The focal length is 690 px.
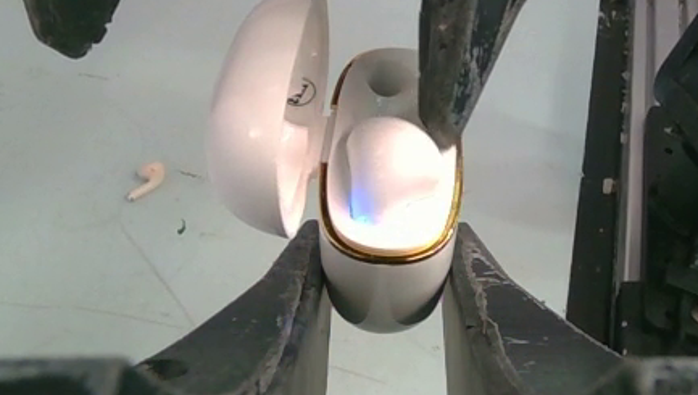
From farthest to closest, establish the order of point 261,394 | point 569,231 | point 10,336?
point 569,231 → point 10,336 → point 261,394

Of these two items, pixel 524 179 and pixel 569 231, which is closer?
pixel 569 231

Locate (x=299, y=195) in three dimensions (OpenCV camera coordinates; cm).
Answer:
(-0.7, 0.0, 10.7)

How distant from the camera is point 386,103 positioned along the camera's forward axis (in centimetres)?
12.3

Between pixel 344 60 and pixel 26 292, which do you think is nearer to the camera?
pixel 26 292

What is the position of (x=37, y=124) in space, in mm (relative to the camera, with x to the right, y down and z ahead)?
(-229, -55, 529)

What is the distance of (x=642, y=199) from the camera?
47.1 centimetres

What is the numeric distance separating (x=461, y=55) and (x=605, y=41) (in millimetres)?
567

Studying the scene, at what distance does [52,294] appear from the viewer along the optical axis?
436 mm

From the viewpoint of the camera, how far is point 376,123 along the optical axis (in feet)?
0.36

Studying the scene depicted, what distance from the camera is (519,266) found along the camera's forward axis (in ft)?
1.45

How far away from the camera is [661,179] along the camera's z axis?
1.459 feet

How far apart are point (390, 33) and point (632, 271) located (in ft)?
0.95

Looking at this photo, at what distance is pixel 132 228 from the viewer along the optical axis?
46.7 cm

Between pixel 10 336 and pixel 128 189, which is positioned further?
pixel 128 189

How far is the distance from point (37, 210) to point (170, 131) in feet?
0.34

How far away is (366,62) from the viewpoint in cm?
13.1

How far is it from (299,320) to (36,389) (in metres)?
0.06

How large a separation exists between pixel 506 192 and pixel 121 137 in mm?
282

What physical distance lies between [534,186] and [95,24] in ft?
1.27

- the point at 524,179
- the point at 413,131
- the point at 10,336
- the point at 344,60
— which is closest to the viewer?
the point at 413,131

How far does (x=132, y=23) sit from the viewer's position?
607mm

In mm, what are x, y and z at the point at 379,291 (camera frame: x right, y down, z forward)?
(5, 14, 108)
